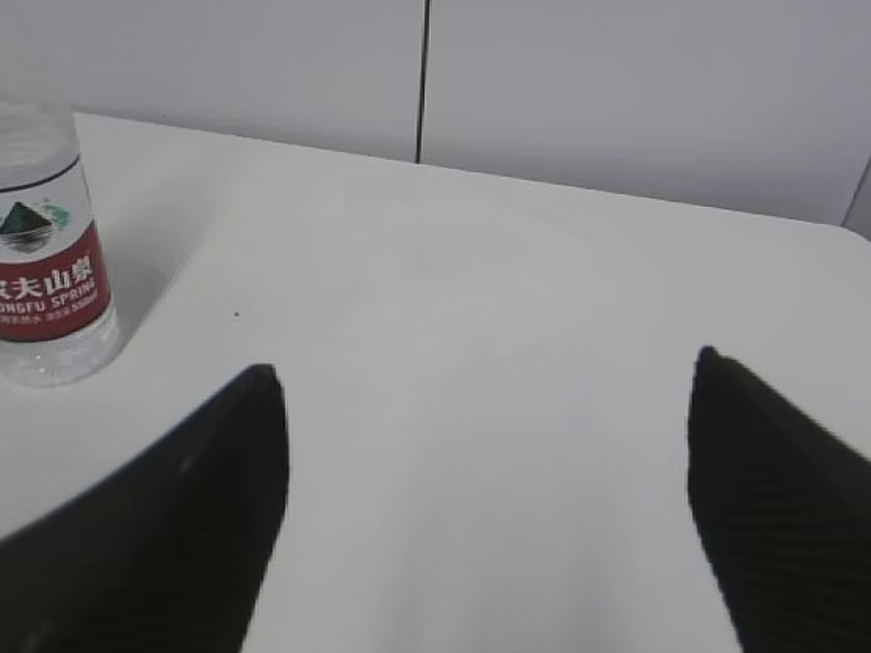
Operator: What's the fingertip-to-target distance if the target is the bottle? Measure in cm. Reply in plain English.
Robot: The bottle is located 32.7 centimeters from the end effector's fingertips.
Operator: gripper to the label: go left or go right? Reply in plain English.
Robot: With respect to the fingers, the label is located on the left.
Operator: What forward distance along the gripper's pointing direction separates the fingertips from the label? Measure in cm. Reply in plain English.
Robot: The approach depth from the fingertips to the label is about 22.3 centimeters.
